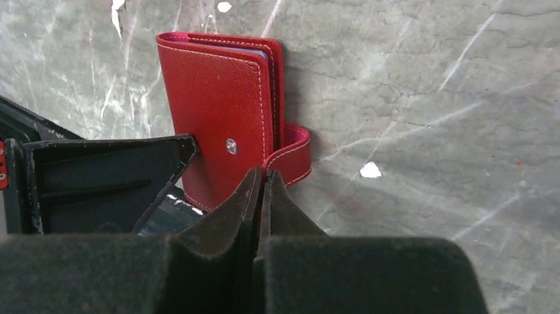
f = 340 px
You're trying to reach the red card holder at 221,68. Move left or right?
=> left
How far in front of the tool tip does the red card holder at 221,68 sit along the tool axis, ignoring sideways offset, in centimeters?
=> 4.3 cm
